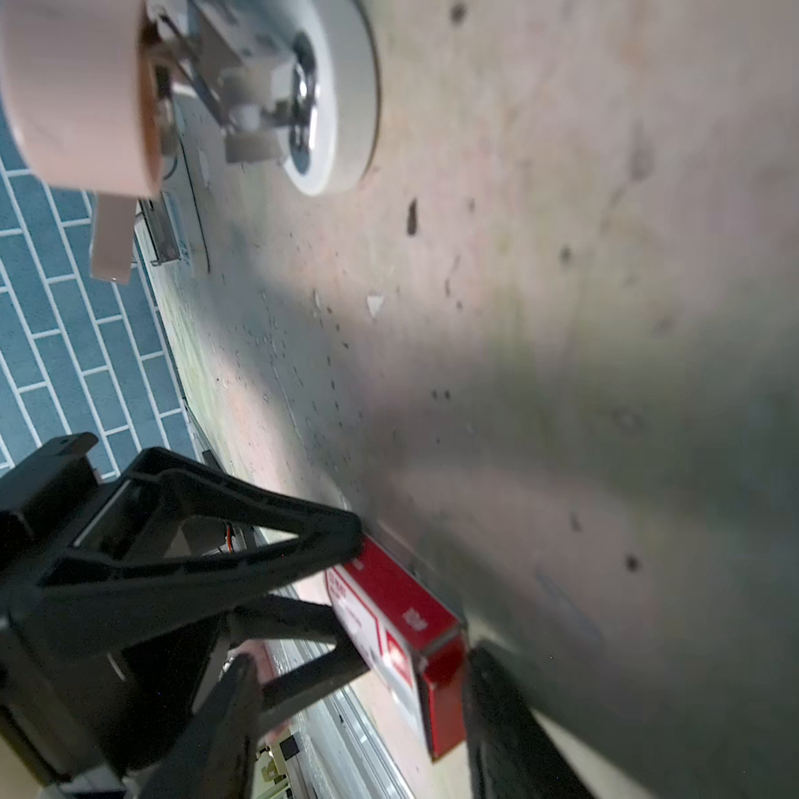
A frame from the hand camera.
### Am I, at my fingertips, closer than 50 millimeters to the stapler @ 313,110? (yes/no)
no

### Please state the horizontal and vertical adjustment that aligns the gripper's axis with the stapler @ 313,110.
left by 5 millimeters, up by 96 millimeters

